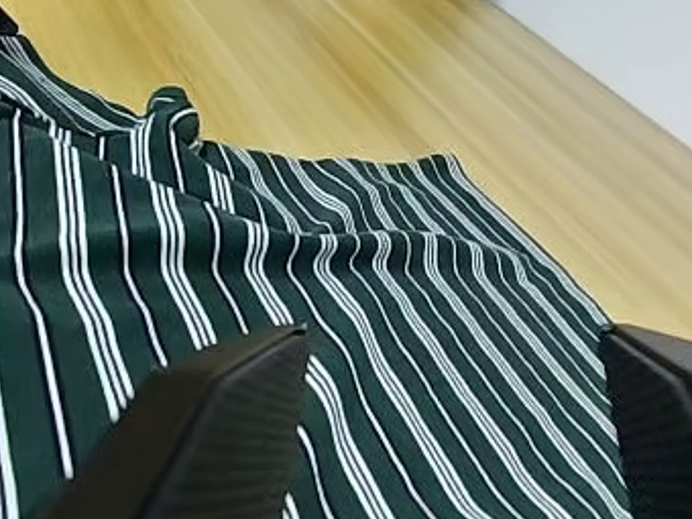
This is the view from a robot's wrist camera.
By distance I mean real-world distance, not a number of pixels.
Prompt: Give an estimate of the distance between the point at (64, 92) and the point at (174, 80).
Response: About 8.9 centimeters apart.

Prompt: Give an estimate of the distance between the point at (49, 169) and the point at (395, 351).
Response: About 16.5 centimeters apart.

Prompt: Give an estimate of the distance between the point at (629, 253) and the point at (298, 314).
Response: About 30.6 centimeters apart.

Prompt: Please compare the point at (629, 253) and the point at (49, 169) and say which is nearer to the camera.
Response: It looks like the point at (49, 169) is nearer.

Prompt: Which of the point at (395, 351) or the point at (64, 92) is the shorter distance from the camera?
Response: Closer: the point at (395, 351)

